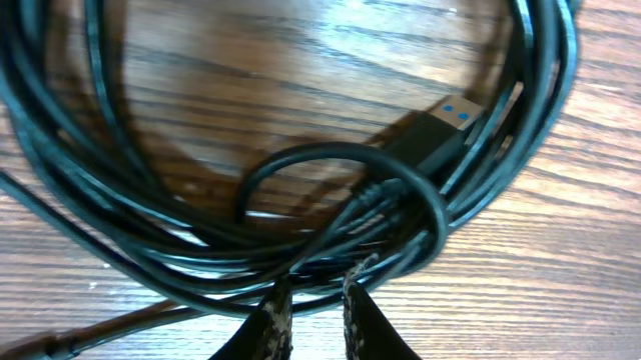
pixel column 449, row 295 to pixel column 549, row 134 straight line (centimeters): 8
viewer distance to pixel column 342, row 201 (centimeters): 12
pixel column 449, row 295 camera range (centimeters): 14
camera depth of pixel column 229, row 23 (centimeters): 9
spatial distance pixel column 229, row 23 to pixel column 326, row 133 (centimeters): 4
